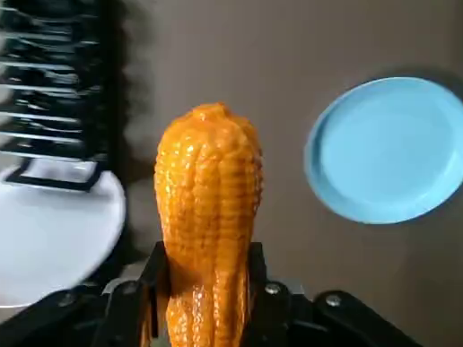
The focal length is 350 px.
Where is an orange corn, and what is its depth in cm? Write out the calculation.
Position in the image: (207, 168)
Edges: (161, 226), (252, 226)
Size in pixels = 252 - 161 = 91 px
Real size ~ 3.6 cm
Distance from the camera = focal length * real size / size in pixels = 350 * 3.6 / 91 = 13.8 cm
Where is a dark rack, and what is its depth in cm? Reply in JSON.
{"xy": [56, 21], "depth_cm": 36.7}
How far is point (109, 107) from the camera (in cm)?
41.0
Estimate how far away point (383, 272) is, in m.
0.48
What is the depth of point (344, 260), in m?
0.48
